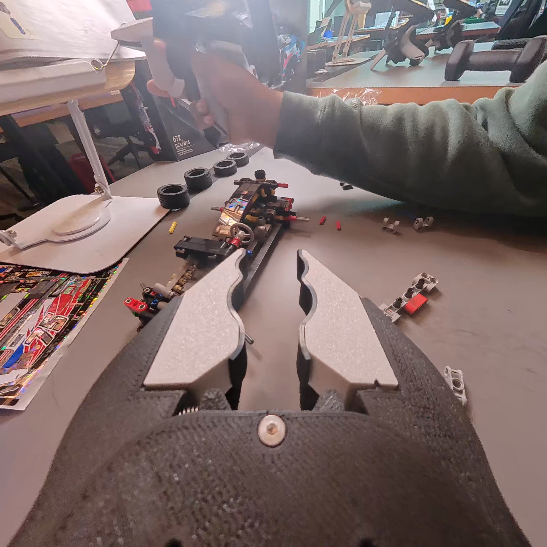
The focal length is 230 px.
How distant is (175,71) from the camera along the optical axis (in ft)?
0.865

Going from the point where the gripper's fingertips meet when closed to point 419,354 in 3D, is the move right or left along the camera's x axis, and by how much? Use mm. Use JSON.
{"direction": "right", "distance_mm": 46}

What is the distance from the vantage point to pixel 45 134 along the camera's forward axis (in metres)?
1.121

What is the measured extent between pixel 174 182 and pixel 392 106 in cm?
35.7

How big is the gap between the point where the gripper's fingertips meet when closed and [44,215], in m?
0.419

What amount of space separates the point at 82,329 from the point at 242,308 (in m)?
0.148

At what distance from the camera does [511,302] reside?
0.637 ft

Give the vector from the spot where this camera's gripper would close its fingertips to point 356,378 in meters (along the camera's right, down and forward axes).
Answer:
(0.023, 0.044, -0.088)

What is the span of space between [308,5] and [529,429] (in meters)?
0.759

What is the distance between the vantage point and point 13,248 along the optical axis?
301 mm

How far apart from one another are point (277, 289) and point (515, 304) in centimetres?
20.2

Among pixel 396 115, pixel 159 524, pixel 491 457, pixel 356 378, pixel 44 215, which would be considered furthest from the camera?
pixel 44 215

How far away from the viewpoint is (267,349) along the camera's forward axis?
183 millimetres

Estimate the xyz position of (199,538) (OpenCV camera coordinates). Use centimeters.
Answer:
(-1.2, 4.3, 3.7)

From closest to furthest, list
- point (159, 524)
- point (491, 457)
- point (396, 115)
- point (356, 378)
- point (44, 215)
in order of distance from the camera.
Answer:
point (159, 524)
point (356, 378)
point (491, 457)
point (396, 115)
point (44, 215)

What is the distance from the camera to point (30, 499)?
13.1 centimetres

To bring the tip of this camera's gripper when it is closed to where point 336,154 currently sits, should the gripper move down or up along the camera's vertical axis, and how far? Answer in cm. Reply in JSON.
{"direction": "up", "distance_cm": 12.4}

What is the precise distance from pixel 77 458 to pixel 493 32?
3090mm

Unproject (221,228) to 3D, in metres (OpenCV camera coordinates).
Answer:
(-0.052, -0.045, 0.228)

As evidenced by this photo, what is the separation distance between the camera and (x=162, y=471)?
0.044 m

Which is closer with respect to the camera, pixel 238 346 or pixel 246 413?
pixel 246 413

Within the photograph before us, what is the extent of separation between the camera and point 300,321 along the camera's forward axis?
19.8 centimetres

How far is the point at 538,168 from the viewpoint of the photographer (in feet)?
0.719

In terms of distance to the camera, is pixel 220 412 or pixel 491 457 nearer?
pixel 220 412

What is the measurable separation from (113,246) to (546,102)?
0.462 m

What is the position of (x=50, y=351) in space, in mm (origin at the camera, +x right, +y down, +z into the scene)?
(-187, 65, 193)
